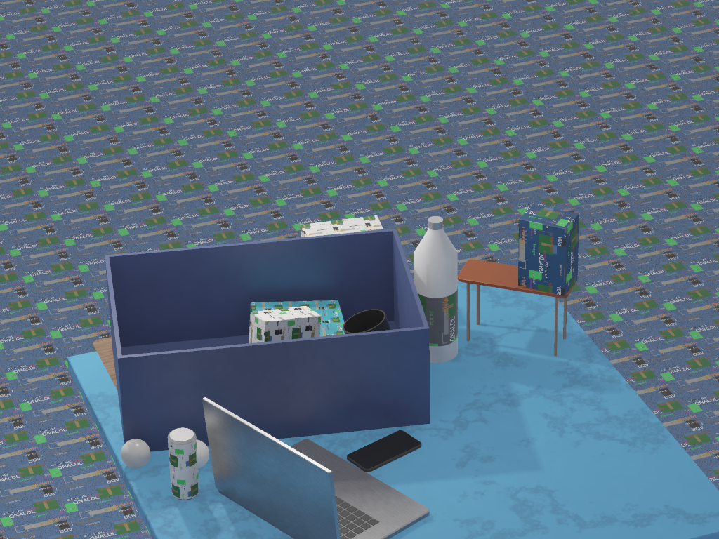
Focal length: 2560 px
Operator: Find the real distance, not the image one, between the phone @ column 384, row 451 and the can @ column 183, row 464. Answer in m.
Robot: Straight line: 0.41 metres.
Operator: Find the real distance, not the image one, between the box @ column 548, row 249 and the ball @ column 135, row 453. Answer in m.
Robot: Straight line: 0.93 metres.
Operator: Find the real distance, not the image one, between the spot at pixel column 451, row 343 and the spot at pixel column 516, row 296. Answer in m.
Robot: Straight line: 0.29 metres.
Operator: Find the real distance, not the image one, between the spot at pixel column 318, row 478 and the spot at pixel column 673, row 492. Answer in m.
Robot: Straight line: 0.72 metres.
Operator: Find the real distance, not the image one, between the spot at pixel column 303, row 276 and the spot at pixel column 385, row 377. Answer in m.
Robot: Straight line: 0.41 metres.
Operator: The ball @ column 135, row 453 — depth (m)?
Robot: 4.90 metres.
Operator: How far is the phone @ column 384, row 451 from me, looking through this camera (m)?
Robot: Roughly 4.95 metres.
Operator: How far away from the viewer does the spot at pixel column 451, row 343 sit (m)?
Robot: 5.23 metres.
